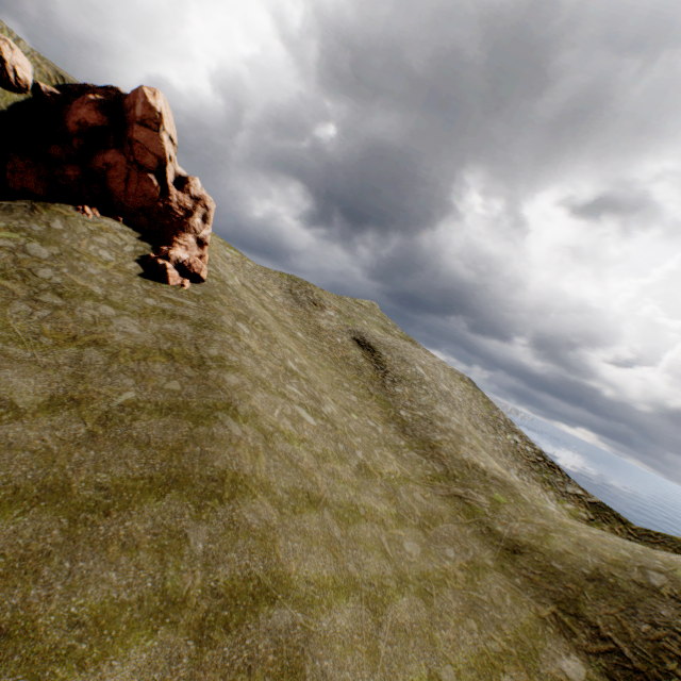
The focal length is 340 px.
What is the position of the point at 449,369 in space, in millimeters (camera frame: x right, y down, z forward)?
(17787, 4772, 55531)

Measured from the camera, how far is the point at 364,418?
25625 mm

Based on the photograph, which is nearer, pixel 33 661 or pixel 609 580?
pixel 33 661

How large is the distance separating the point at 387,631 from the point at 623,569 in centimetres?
1446

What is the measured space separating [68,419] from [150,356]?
412 centimetres

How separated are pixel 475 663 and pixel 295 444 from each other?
10.3 meters

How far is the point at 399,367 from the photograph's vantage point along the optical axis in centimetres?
3803

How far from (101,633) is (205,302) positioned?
15.4 m

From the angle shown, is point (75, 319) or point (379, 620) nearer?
point (379, 620)

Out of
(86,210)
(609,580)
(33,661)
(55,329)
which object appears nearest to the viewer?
(33,661)

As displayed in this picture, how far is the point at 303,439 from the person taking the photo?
16672 mm

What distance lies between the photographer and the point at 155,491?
10133 millimetres

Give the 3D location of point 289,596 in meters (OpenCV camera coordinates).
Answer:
(-1.48, 7.49, 9.97)

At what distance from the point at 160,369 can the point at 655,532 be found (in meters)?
48.2

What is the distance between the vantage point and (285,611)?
958 cm

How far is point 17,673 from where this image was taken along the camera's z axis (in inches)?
250

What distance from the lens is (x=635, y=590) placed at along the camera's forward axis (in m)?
16.3

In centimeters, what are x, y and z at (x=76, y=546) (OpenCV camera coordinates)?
(-643, 501, 828)

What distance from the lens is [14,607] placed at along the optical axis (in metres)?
7.03

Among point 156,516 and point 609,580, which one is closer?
point 156,516

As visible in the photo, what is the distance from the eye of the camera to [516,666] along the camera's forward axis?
12.8 meters

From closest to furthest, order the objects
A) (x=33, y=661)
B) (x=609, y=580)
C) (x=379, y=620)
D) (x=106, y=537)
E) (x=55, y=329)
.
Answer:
(x=33, y=661)
(x=106, y=537)
(x=379, y=620)
(x=55, y=329)
(x=609, y=580)

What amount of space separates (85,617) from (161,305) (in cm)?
1322
